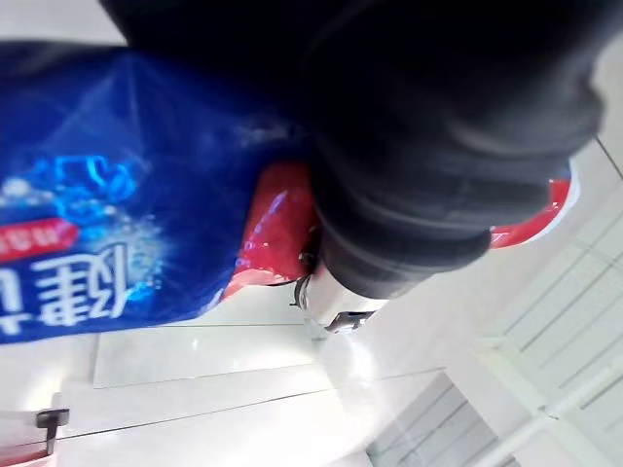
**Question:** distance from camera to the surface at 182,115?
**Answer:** Approximately 6.5 cm.

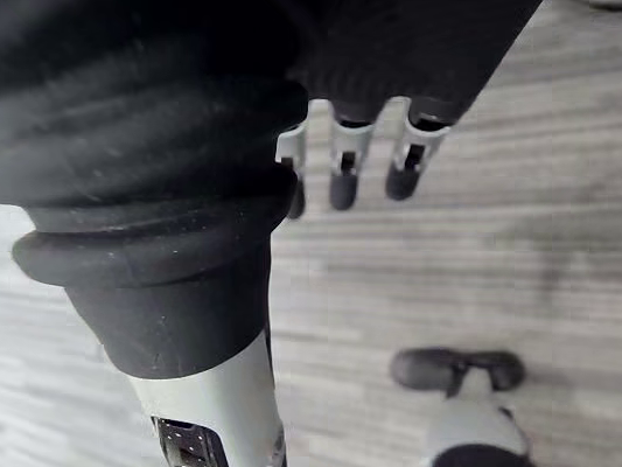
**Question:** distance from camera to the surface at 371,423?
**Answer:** Approximately 48.5 cm.

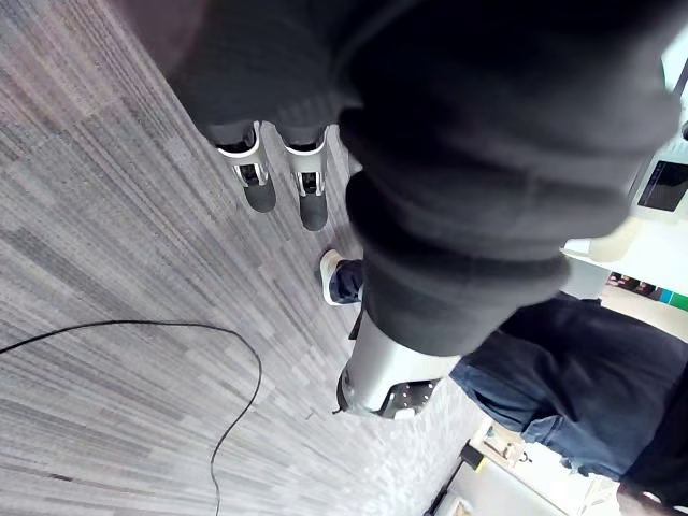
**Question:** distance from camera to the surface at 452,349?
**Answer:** Approximately 12.7 cm.

